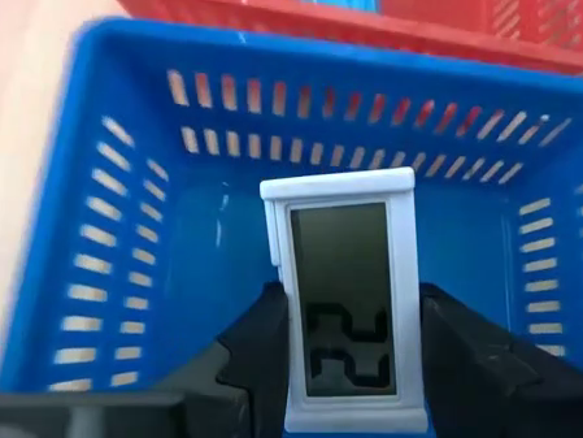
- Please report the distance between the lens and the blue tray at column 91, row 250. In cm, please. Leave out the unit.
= 10.4
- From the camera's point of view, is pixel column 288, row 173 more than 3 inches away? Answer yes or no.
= yes
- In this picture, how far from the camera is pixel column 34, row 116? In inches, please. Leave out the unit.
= 6.1
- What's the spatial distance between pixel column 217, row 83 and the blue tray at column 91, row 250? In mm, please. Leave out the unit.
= 53
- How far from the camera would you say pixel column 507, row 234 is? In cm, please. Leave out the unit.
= 15.4
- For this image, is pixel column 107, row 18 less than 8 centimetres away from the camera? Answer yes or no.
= no
